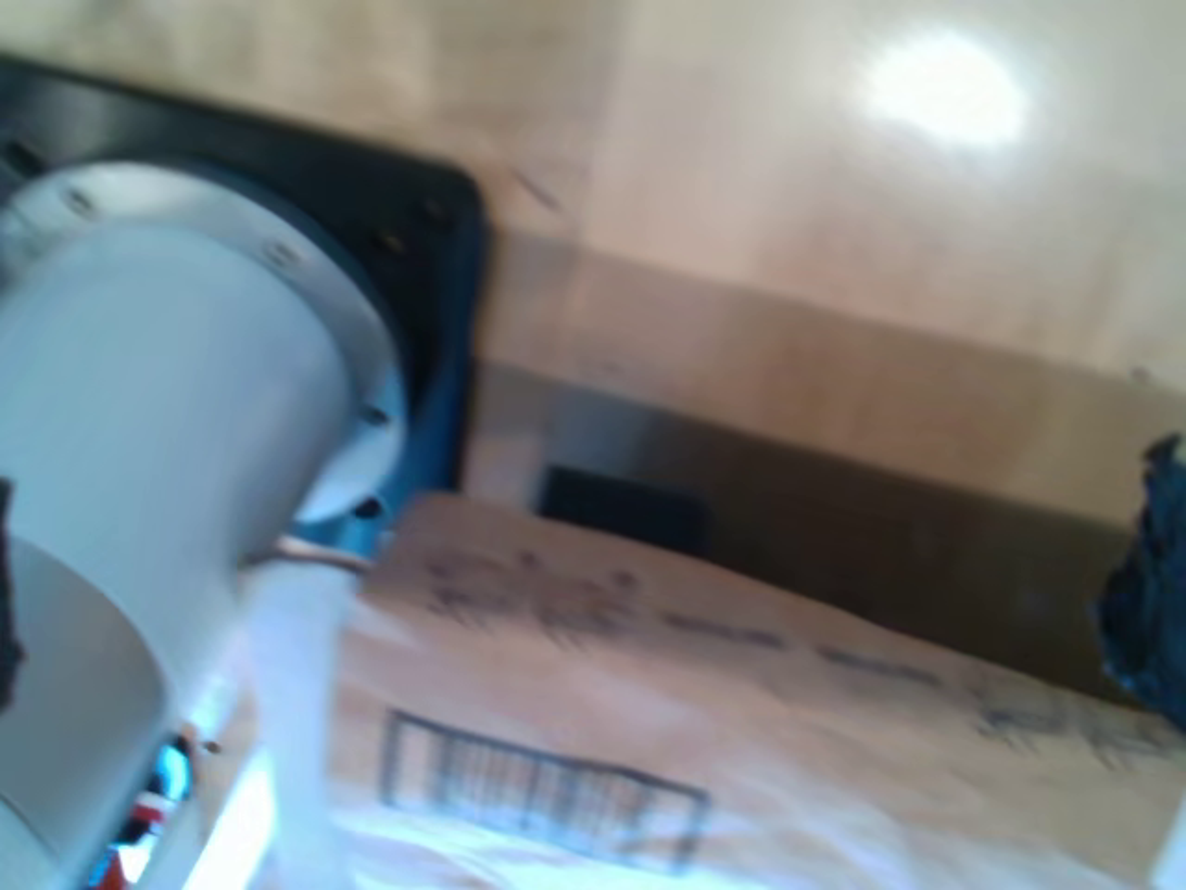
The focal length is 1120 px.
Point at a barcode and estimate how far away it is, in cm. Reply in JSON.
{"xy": [603, 811], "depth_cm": 26.7}
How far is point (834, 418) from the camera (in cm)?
30.3
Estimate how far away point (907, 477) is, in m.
0.311
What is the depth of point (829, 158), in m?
0.258
